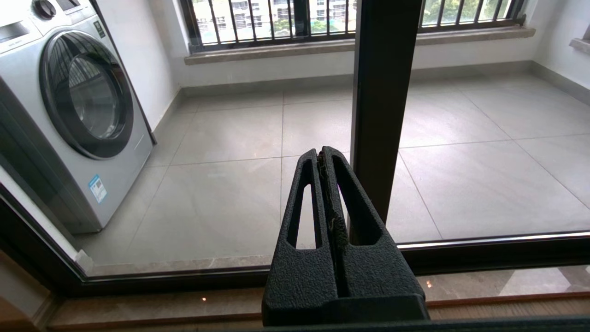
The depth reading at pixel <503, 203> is 1.1 m.
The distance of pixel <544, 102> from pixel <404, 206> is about 1.2 m.
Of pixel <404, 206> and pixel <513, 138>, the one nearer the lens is pixel <404, 206>.
